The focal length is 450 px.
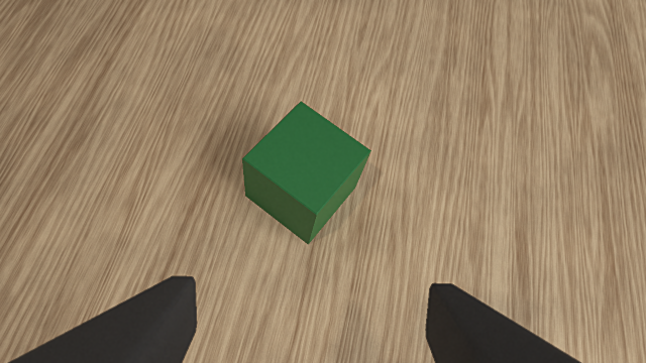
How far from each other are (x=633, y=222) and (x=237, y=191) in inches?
11.84

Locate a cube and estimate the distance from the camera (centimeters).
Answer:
[303, 170], 27.0 centimeters

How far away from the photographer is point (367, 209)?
1.070ft

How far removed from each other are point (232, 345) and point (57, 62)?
0.255 meters

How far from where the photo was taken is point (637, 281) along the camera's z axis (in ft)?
1.070

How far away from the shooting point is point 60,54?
1.158 ft

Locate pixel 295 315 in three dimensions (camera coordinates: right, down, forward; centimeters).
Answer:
(-1.8, 8.5, 28.8)

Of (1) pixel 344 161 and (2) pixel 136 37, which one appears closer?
(1) pixel 344 161

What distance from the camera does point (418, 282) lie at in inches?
12.08

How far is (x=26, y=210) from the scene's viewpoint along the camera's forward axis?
0.975 feet

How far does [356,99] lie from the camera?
1.207 feet

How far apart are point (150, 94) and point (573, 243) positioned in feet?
1.104

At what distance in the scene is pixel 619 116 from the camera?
1.288ft

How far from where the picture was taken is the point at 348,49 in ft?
1.278

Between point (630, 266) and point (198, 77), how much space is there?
35.6 centimetres

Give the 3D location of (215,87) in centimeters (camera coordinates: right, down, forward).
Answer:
(-8.5, -7.4, 35.7)

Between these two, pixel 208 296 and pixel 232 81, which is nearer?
pixel 208 296

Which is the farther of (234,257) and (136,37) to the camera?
(136,37)
